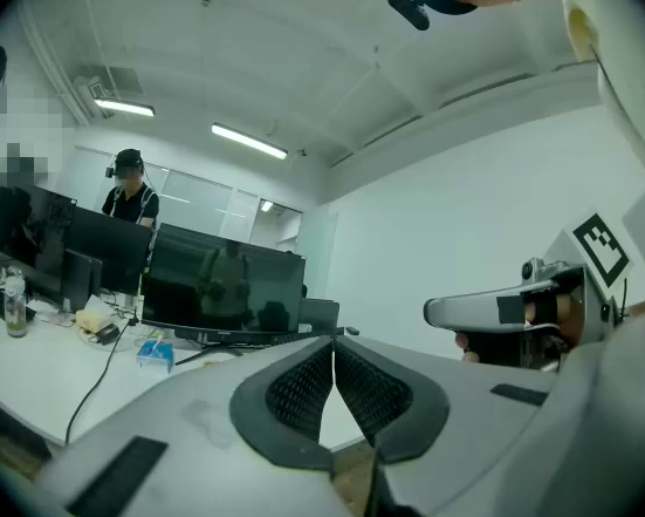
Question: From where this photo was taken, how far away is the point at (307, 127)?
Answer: 261.6 cm

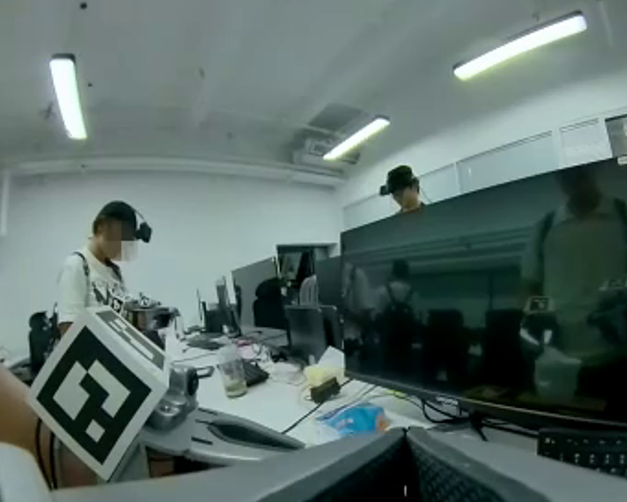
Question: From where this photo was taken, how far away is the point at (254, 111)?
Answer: 379.3 cm

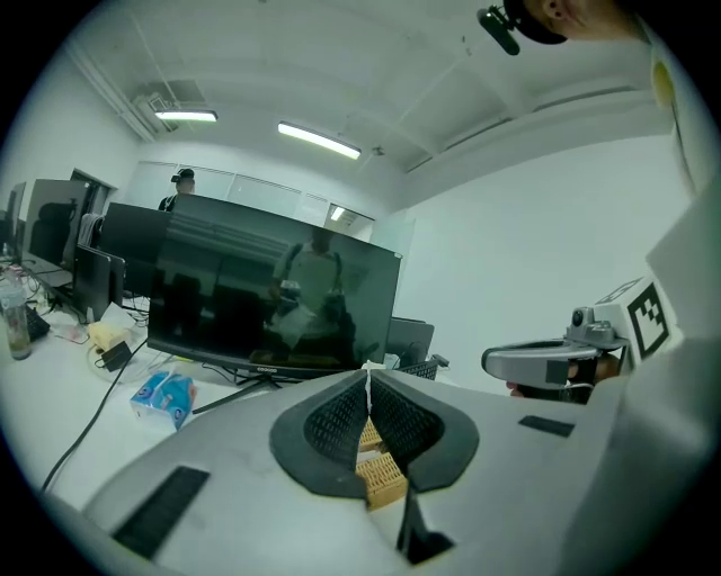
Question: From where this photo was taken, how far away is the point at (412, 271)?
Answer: 220.8 cm

